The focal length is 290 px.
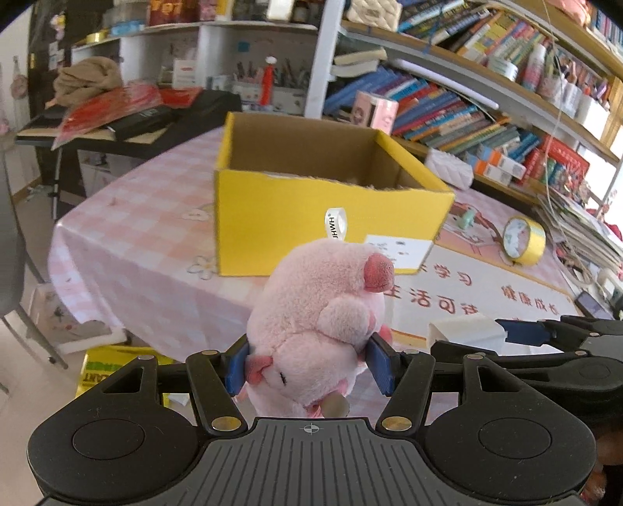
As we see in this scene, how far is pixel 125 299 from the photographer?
0.33 meters

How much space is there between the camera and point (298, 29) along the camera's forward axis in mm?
627

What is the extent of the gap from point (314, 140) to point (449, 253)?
0.26 metres

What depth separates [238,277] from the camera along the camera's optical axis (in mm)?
289

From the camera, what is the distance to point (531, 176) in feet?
2.29

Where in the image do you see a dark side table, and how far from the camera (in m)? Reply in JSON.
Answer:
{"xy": [146, 148], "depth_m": 0.515}

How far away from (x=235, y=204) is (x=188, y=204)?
0.591 feet

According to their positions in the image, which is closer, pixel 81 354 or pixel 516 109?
pixel 516 109

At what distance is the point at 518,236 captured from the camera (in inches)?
17.54

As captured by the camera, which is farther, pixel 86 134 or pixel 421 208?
pixel 86 134

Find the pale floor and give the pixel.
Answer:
[35,389]

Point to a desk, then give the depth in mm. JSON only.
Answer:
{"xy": [129, 233], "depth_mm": 307}

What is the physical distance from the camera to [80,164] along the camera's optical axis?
3.429 feet

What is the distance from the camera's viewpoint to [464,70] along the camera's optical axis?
0.58 meters

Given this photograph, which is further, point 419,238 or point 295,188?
point 419,238

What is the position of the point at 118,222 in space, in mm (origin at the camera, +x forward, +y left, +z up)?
(319, 257, 61)

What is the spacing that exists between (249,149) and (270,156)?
0.03 m

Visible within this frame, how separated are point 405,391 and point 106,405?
0.272 ft

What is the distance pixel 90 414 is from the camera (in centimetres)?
5.1

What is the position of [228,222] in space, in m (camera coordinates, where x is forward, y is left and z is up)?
(0.243, 0.074, 0.040)
